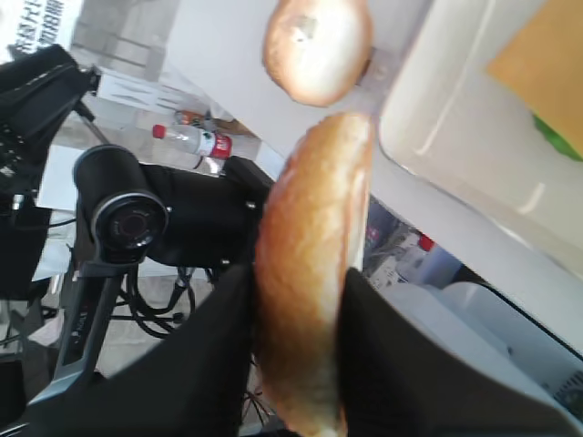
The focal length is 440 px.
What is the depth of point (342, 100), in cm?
40.3
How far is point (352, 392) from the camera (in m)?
0.10
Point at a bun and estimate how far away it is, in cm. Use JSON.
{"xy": [311, 241], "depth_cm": 9.8}
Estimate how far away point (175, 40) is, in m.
0.70
